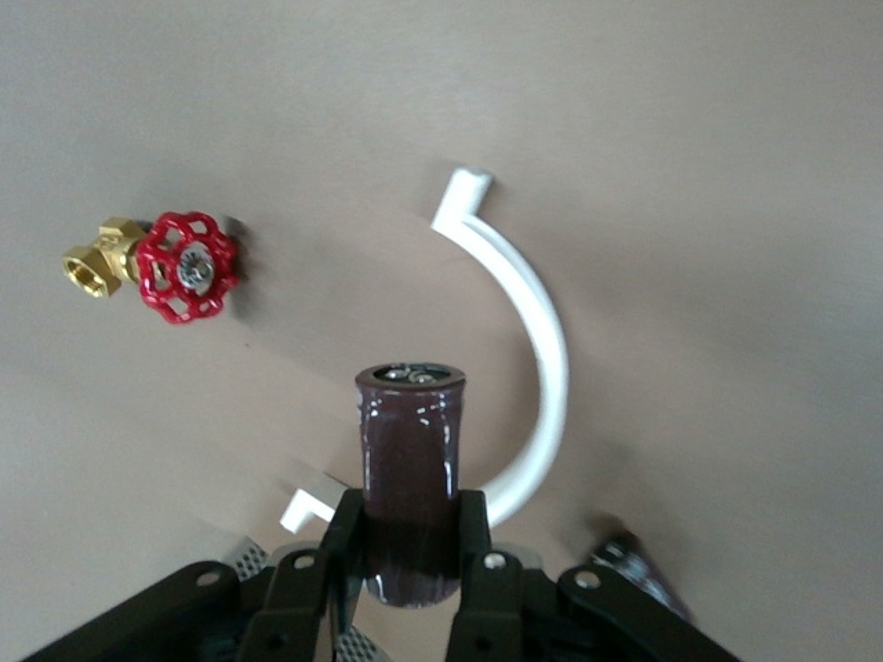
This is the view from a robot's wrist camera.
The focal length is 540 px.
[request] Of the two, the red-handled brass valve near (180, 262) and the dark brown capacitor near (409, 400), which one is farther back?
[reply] the red-handled brass valve
